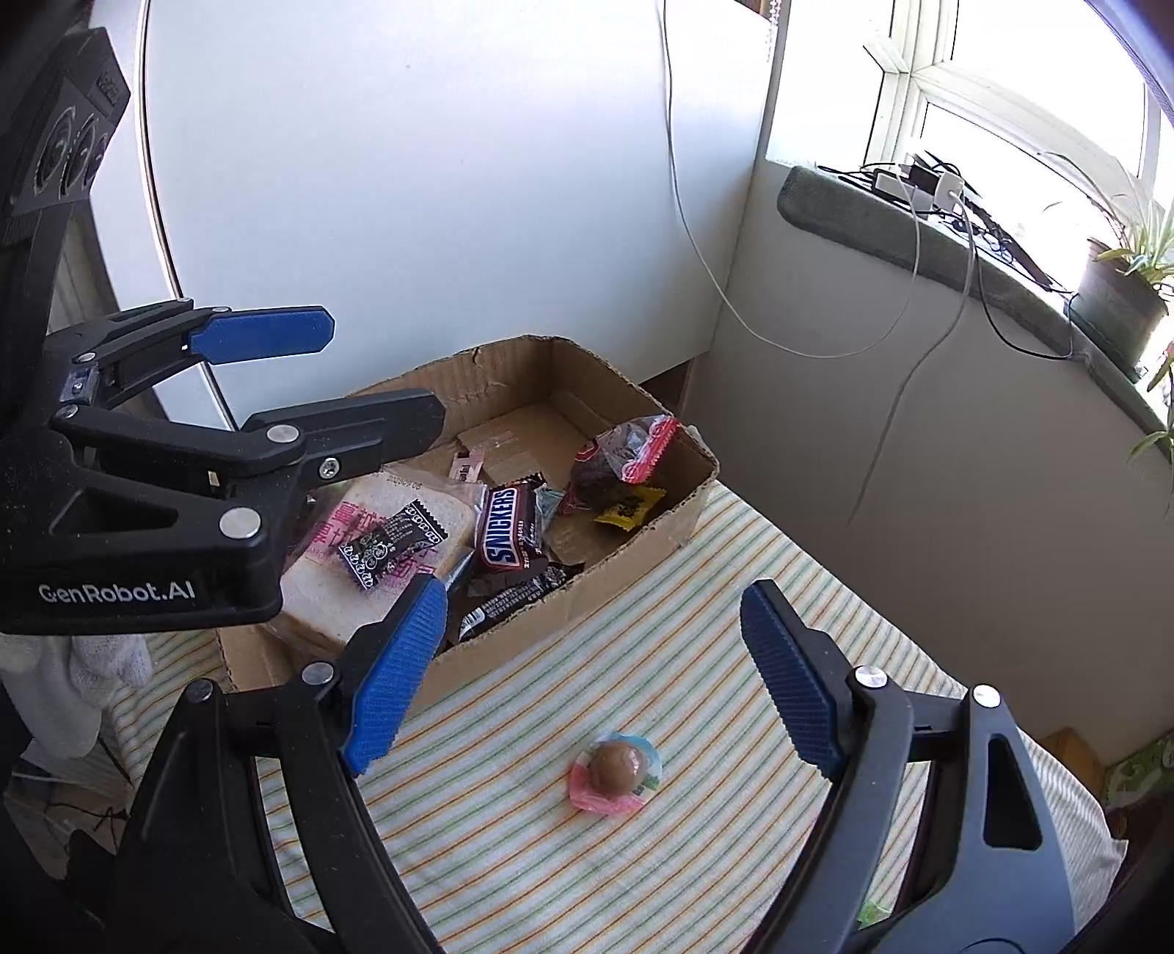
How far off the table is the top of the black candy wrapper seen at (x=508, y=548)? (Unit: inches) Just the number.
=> 1.8
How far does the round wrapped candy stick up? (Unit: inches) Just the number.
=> 0.6
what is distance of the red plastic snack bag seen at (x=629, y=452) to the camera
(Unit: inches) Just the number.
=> 9.2
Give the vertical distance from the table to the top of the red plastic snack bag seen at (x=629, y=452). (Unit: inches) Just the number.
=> 2.4
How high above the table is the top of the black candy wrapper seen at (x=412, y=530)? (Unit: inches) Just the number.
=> 2.0
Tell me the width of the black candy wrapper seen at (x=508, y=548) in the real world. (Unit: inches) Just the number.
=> 1.3
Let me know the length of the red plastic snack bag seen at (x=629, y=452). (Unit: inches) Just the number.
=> 3.1
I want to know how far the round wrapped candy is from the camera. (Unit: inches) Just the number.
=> 6.4
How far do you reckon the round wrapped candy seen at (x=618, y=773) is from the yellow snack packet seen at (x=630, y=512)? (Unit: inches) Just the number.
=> 5.7
